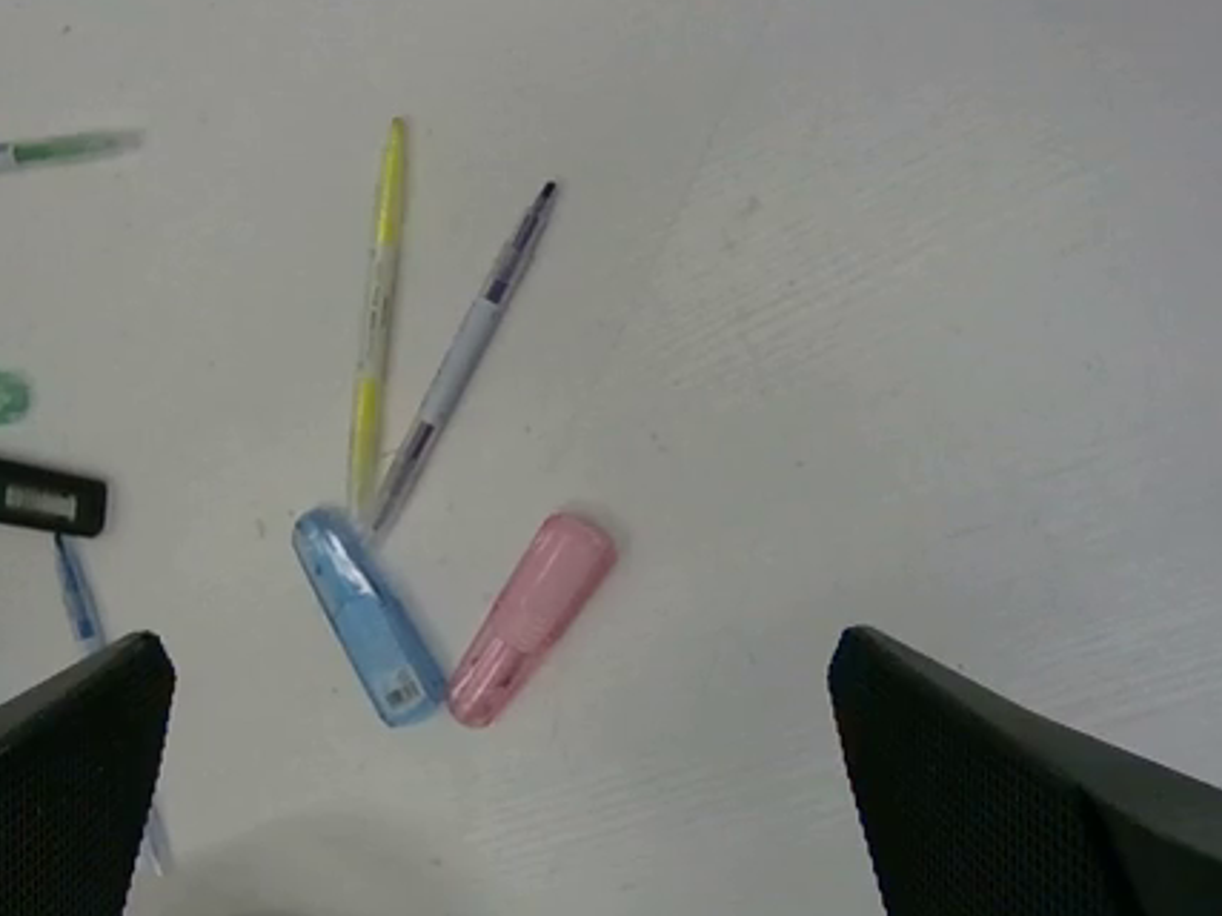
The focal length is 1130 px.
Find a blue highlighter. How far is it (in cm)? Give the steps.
Position in the image: (367, 614)
Edge pixels: (315, 511), (423, 719)
Size in pixels = sqrt((423 - 315)^2 + (719 - 511)^2) = 234 px
Physical size ≈ 8.6 cm
Distance = focal length * physical size / size in pixels = 1130 * 8.6 / 234 = 41.5 cm
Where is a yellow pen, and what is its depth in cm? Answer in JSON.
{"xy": [379, 313], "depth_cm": 40.8}
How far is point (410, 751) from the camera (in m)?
0.420
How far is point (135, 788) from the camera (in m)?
0.138
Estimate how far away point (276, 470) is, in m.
0.429
